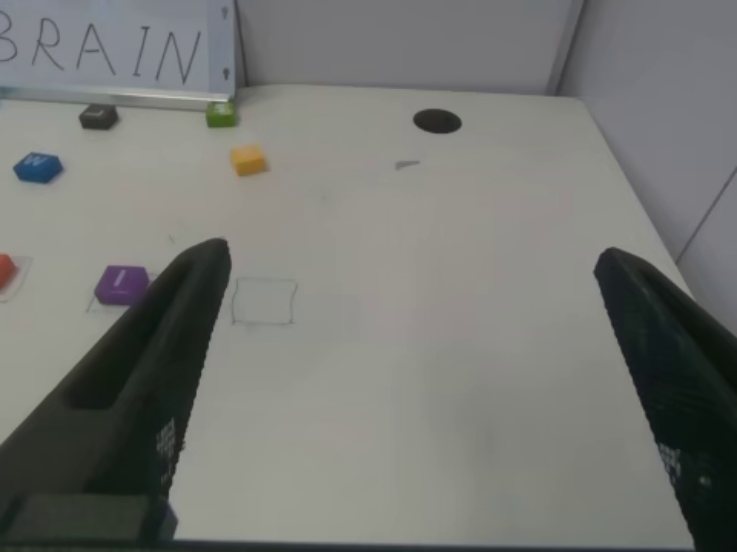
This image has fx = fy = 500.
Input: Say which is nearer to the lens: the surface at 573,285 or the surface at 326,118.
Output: It looks like the surface at 573,285 is nearer.
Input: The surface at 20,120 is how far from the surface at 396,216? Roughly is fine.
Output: The distance is about 18 inches.
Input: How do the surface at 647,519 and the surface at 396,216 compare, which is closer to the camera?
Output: The surface at 647,519 sits closer.
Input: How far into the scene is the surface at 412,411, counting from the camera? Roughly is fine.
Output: That's 13 inches.
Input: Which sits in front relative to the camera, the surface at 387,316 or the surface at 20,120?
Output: The nearer one is the surface at 387,316.
